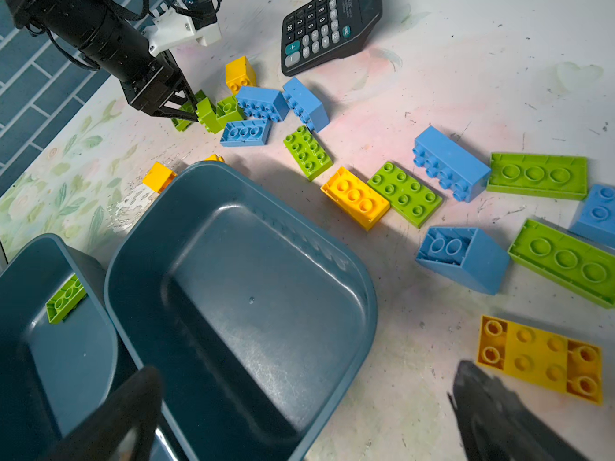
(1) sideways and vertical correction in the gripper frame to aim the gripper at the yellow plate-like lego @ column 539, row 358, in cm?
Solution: 15.2 centimeters to the right, then 7.5 centimeters down.
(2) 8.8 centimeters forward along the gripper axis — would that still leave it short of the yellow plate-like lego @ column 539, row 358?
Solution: Nope.
